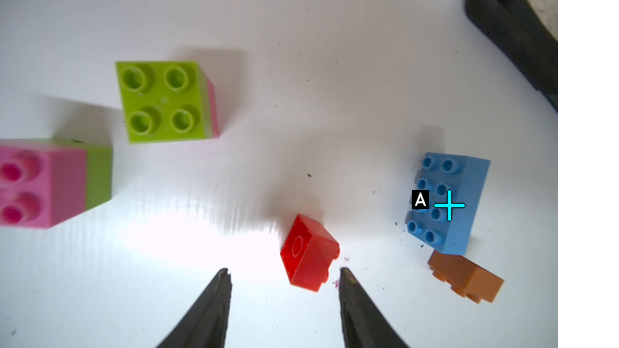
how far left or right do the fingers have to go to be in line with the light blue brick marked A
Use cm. 11.6 right
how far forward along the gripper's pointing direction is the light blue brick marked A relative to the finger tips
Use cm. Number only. 5.1
